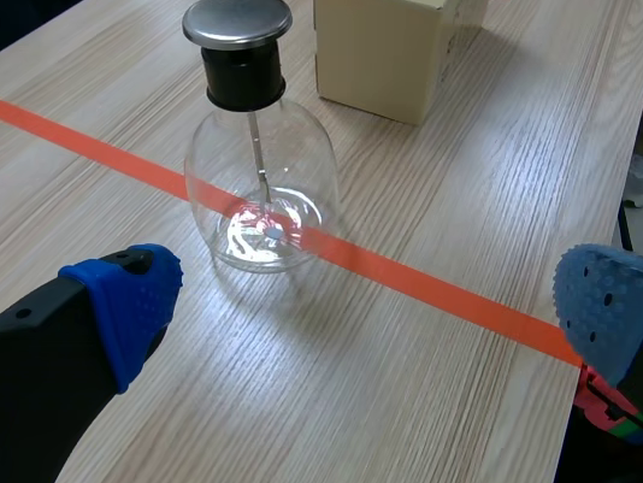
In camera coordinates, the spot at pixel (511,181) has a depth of 35.0 cm.
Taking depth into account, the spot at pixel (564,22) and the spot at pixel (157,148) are 41.2 cm apart.
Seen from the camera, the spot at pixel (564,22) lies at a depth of 46.8 cm.
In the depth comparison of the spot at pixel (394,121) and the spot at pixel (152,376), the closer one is the spot at pixel (152,376).
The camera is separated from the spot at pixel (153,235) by 33.4 cm.
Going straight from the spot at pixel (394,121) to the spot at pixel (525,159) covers 11.0 cm.
